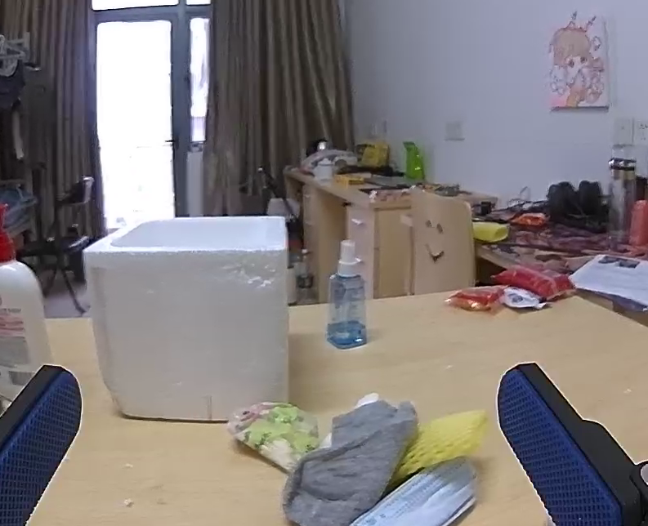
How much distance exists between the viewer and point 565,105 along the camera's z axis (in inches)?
61.27

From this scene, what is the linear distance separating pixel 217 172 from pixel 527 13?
2.67 m

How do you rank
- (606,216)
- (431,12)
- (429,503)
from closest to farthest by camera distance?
1. (429,503)
2. (606,216)
3. (431,12)

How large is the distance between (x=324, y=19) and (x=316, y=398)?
3810 millimetres

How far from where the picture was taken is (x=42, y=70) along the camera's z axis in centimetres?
319.9

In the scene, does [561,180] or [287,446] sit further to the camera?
[561,180]

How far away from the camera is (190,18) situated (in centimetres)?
361.9

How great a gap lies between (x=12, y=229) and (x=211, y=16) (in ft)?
7.17

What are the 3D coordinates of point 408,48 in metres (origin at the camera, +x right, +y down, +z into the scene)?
(0.519, -1.254, 2.757)

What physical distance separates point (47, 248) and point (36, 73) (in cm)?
135.1

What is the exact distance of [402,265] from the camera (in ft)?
6.60

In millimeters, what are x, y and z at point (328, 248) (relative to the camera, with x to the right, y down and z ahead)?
(28, -80, 2861)

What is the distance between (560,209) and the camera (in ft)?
4.53

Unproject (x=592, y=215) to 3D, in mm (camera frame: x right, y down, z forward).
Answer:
(785, -124, 1313)

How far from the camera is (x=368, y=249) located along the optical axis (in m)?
2.04

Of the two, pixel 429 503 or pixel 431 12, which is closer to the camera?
pixel 429 503

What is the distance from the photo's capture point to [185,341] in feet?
1.38

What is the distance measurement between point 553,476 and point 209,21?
405.0 cm

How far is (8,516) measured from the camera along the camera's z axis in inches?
2.71

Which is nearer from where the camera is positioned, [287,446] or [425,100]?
[287,446]

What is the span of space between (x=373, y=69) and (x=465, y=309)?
2963mm

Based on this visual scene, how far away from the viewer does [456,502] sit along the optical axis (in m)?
0.31

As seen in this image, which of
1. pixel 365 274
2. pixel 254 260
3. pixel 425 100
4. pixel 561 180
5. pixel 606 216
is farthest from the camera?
pixel 425 100
